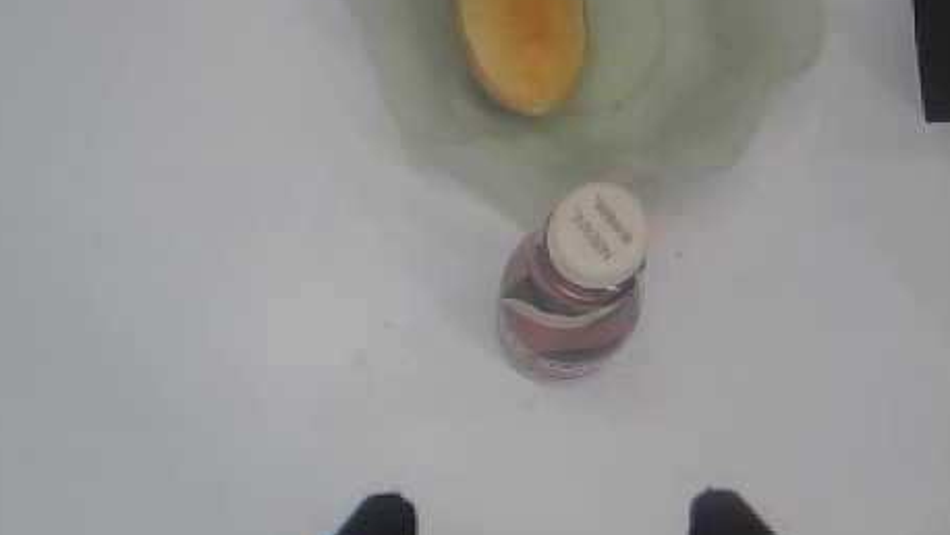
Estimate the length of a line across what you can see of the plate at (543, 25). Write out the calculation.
Actual span ≈ 20.5 cm
Edge pixels: (364, 25), (822, 25)
Span in pixels = 822 − 364 = 458 px
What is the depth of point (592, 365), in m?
0.425
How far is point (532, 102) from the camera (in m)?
0.446
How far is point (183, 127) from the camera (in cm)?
48.6
